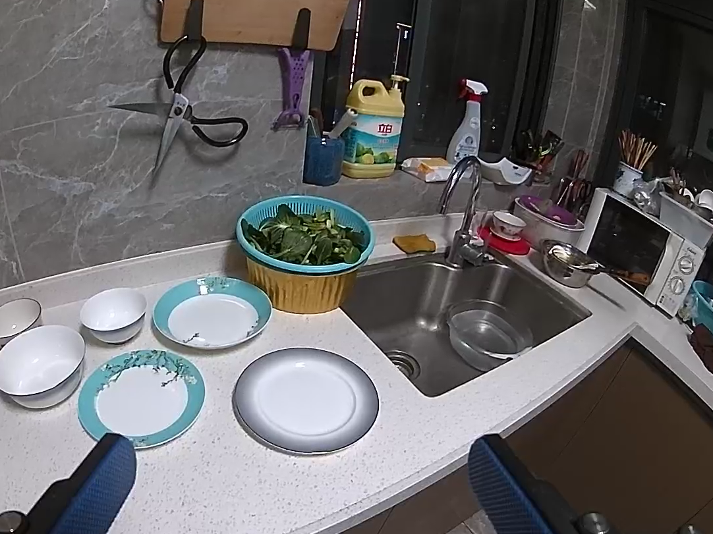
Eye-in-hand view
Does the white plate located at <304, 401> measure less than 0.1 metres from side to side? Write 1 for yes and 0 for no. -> 0
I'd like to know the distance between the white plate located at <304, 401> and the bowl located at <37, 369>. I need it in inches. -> 17.2 inches
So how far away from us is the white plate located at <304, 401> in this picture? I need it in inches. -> 22.4 inches
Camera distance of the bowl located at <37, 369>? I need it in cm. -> 55.6 centimetres
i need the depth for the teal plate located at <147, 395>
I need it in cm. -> 54.6 centimetres
